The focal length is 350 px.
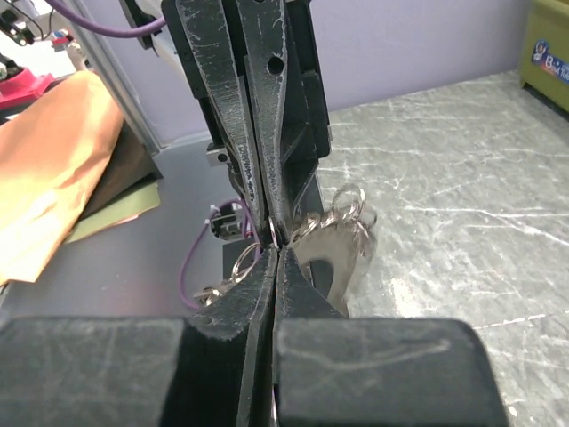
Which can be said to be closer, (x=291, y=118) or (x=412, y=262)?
(x=291, y=118)

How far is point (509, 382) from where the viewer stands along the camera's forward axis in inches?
13.80

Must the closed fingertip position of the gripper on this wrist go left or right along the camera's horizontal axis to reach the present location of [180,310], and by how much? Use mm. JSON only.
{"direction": "left", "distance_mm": 147}

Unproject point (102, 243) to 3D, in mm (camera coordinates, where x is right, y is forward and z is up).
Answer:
(-330, 608, -55)

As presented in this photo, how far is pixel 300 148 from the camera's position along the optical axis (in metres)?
0.20

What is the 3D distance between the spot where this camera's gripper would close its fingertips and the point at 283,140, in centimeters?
6.6

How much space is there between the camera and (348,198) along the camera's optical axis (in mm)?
568

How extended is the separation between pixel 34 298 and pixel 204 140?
423mm

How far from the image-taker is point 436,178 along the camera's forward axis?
55.9 centimetres

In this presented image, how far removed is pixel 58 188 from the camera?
658 millimetres

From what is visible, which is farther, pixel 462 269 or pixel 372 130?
pixel 372 130

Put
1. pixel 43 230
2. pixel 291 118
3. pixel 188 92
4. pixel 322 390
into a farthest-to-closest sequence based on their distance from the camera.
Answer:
pixel 188 92
pixel 43 230
pixel 291 118
pixel 322 390

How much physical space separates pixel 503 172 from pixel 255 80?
1.680 ft

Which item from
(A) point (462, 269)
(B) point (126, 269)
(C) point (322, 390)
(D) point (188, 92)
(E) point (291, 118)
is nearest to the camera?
(C) point (322, 390)

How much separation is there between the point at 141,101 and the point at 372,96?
1.612 ft

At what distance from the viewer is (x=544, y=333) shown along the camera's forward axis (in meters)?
0.38

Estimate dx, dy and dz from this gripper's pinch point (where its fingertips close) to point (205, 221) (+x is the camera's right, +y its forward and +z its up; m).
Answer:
(-0.139, 0.443, 0.003)

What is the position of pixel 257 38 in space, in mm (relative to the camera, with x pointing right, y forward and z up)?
(-16, 160, 80)

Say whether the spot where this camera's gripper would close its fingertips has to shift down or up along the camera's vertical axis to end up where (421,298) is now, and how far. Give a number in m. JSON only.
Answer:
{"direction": "down", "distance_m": 0.088}

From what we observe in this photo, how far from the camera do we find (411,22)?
66.9cm

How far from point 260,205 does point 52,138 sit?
780 mm

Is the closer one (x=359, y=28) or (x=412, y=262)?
(x=412, y=262)

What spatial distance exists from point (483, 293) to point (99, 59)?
716 millimetres

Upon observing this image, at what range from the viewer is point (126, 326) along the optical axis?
0.03 metres

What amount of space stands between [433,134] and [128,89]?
58.8 cm

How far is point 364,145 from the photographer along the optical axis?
2.132 ft

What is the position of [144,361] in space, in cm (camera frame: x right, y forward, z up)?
(-1.3, 3.2, -1.4)
